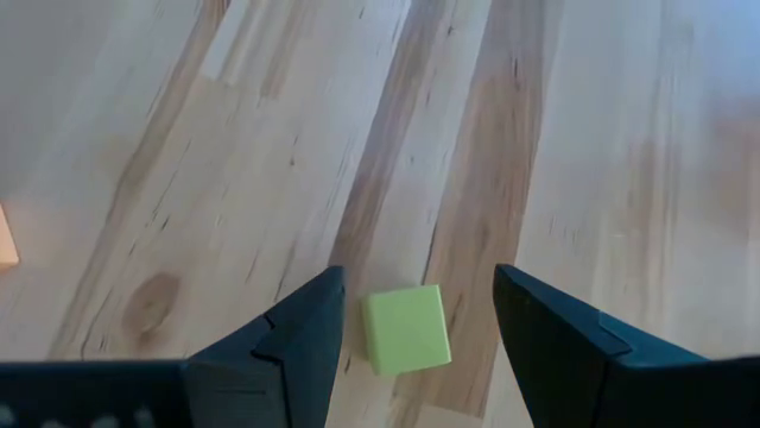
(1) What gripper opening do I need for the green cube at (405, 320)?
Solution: 3.0 cm
